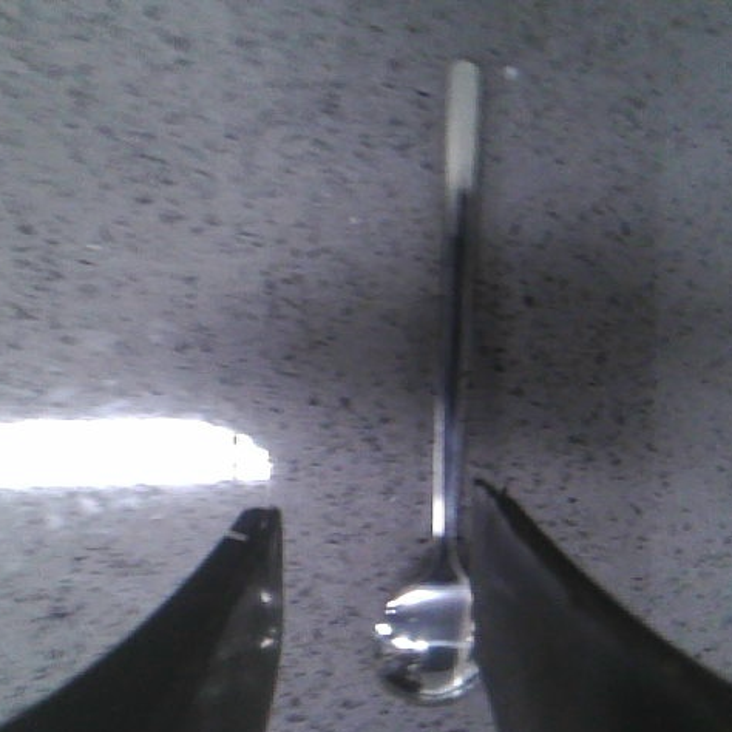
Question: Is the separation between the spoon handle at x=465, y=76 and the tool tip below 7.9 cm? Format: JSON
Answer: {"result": false}

